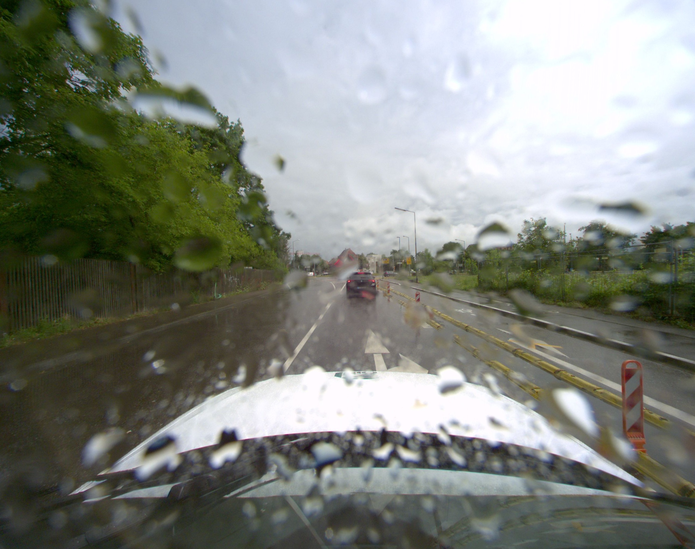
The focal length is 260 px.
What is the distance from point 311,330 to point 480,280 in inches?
533

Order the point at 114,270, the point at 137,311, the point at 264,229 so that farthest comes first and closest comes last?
the point at 264,229, the point at 137,311, the point at 114,270

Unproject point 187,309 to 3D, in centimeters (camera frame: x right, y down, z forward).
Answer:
(-742, 160, 1167)

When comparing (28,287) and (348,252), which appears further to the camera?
(348,252)

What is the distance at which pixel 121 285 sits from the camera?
9.44 metres

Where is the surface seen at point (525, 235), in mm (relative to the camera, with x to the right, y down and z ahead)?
(14206, -3020, 21291)

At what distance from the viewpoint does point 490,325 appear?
7287 millimetres

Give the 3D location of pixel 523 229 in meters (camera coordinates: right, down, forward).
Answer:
(13.94, -3.48, 21.22)

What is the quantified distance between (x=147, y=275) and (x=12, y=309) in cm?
471

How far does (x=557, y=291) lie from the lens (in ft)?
33.8

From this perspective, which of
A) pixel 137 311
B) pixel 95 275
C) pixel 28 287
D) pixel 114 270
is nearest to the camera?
pixel 28 287

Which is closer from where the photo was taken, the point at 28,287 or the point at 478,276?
the point at 28,287

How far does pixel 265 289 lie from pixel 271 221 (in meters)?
26.6

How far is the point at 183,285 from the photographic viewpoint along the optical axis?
527 inches

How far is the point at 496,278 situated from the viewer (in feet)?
50.7

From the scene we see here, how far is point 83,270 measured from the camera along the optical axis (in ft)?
26.4

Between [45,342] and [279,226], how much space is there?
4632 cm

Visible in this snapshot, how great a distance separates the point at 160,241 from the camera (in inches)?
368

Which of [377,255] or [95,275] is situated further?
[377,255]

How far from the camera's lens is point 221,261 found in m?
14.1

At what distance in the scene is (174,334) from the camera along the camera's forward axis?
12.5m

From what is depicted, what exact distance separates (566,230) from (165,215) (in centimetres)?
2542

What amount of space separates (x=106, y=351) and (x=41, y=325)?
2.47 metres
